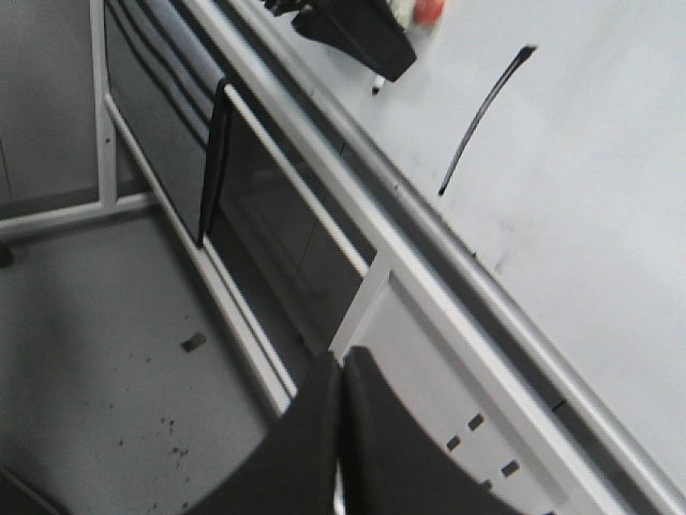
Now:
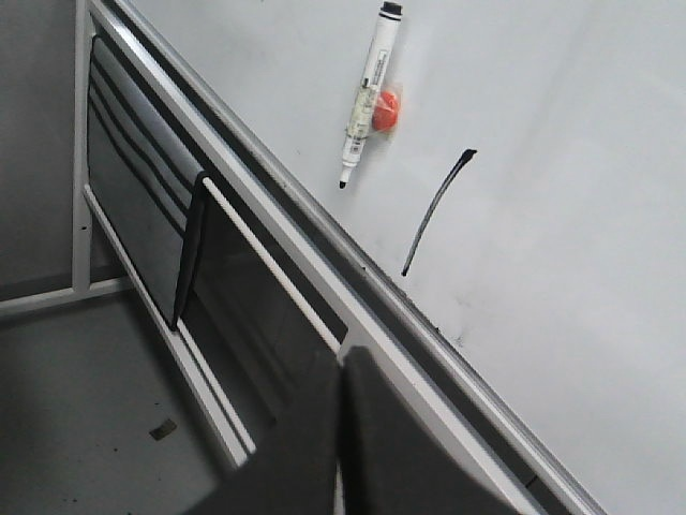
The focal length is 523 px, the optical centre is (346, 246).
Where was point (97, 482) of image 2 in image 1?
[131, 388]
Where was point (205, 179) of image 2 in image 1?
[226, 87]
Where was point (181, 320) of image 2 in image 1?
[207, 237]
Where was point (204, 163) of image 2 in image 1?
[225, 69]
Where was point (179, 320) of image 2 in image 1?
[205, 237]
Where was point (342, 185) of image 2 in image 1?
[375, 91]
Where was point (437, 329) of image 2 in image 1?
[474, 255]
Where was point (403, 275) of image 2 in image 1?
[440, 194]
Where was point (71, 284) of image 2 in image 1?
[98, 198]
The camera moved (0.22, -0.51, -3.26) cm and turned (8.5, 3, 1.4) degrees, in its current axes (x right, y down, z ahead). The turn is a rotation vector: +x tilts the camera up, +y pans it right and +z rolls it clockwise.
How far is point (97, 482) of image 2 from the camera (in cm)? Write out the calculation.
In image 1: (131, 388)
Lens distortion: small
Without the rotation = (131, 388) rotated by (-8.5, -3, -1.4) degrees = (90, 486)
Disparity in x = 90 - 97 = -7 px, too small to triangulate
Depth ~ 99.8 cm
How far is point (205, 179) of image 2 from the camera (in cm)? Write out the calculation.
In image 1: (226, 87)
Lens distortion: small
Without the rotation = (226, 87) rotated by (-8.5, -3, -1.4) degrees = (198, 170)
Disparity in y = 170 - 179 = -9 px, too small to triangulate
Depth ~ 63.5 cm
